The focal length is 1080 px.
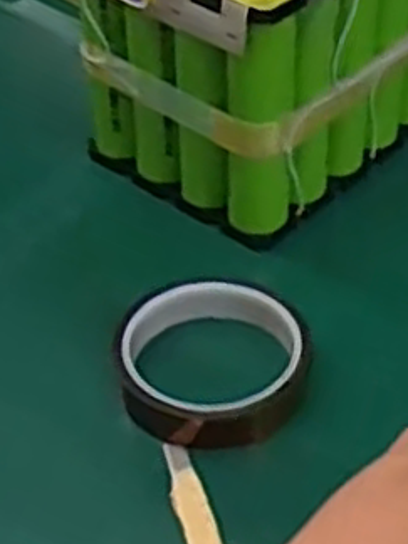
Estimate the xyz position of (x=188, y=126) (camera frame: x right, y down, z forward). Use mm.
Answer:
(-8, -76, 570)

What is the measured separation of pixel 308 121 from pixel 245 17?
8.3 centimetres

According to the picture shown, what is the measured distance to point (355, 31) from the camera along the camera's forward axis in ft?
1.81

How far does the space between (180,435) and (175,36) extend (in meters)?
0.20

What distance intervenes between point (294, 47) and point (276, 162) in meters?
0.06

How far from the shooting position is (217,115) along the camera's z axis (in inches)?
21.85

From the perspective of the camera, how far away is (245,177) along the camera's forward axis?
56.4cm

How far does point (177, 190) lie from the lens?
0.62 meters

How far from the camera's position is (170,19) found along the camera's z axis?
0.53m

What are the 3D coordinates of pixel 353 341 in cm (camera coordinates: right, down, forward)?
(8.0, 3.7, 57.3)

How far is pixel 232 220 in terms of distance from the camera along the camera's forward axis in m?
0.58

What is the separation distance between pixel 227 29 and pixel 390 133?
0.553 ft

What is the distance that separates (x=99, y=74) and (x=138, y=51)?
0.03m

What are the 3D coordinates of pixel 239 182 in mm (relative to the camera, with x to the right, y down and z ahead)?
(19, -47, 569)

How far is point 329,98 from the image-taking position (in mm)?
561

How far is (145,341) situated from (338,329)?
0.366 ft

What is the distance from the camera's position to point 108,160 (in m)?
0.65

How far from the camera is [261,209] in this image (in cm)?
57.1
